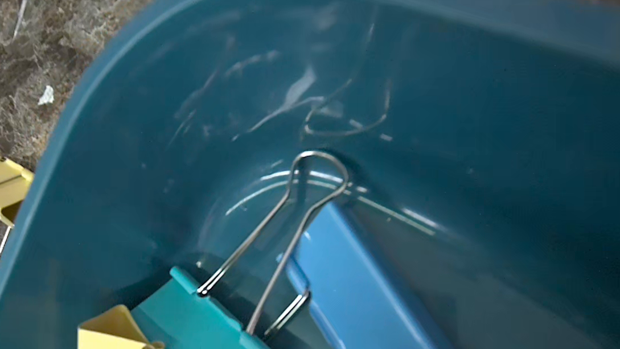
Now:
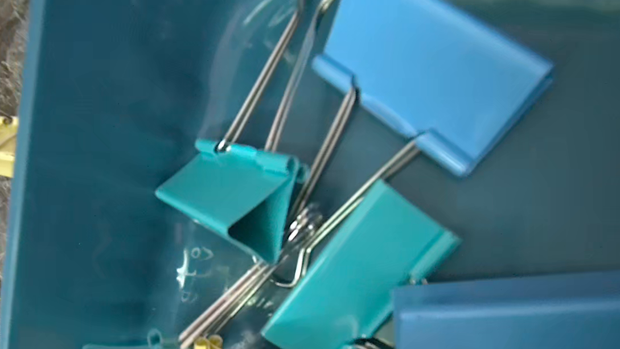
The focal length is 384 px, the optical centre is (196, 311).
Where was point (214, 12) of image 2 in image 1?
[218, 179]
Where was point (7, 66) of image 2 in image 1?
[13, 102]
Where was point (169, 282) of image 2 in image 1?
out of view
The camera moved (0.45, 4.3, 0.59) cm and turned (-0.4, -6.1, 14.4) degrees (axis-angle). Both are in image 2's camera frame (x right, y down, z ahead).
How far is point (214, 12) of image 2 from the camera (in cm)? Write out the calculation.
In image 1: (218, 179)
Lens distortion: small, but non-square pixels can throw off triangulation
Depth by eye ≈ 11.8 cm
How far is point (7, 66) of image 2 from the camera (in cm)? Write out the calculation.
In image 1: (13, 102)
Lens distortion: small, but non-square pixels can throw off triangulation
Depth by eye ≈ 20.9 cm
